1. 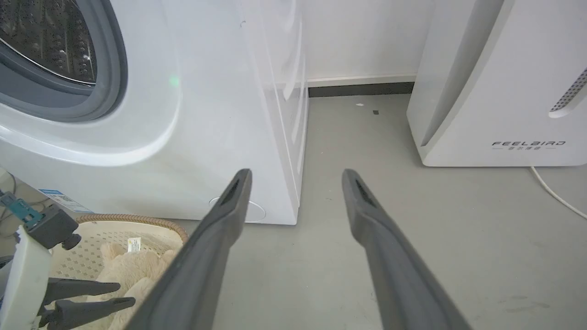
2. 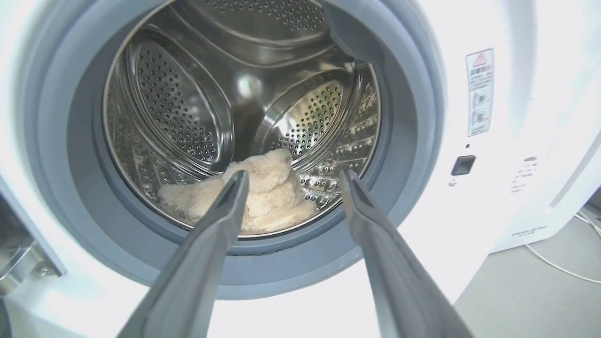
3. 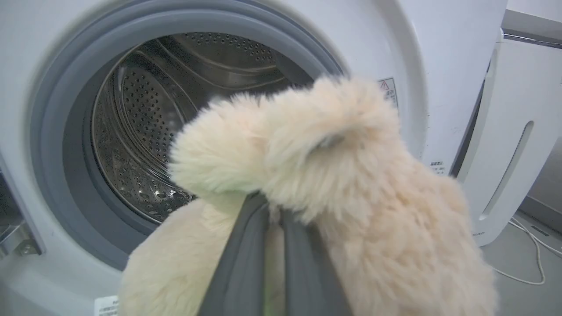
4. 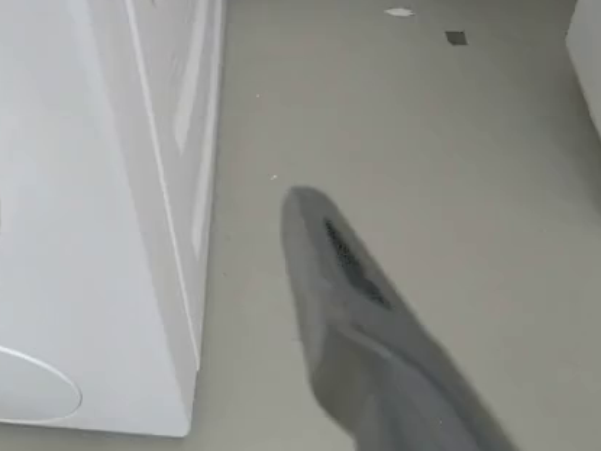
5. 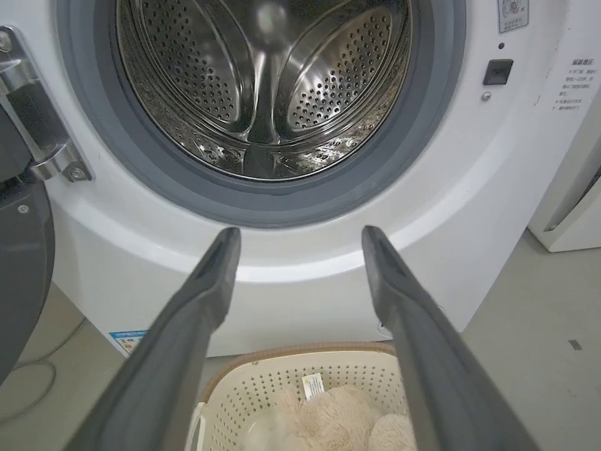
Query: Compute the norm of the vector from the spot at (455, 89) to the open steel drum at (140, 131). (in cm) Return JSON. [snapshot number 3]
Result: {"value_cm": 64.0}
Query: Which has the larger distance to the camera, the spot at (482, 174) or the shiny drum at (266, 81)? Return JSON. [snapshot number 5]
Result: {"value": "shiny drum at (266, 81)"}
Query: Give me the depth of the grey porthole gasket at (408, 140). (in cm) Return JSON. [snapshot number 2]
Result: {"value_cm": 22.1}
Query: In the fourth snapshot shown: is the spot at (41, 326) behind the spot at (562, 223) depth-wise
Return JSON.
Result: {"value": false}
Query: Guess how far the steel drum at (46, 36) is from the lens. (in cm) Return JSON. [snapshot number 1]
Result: {"value_cm": 42.0}
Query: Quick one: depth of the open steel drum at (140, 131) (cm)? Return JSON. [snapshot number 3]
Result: {"value_cm": 55.2}
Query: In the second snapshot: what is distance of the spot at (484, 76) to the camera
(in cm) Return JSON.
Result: {"value_cm": 19.0}
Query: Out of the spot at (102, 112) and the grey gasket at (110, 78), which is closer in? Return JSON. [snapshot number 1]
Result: {"value": "grey gasket at (110, 78)"}
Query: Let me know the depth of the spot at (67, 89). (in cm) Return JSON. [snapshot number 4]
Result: {"value_cm": 21.5}
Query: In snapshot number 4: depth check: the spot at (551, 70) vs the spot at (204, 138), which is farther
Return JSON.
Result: {"value": "spot at (551, 70)"}
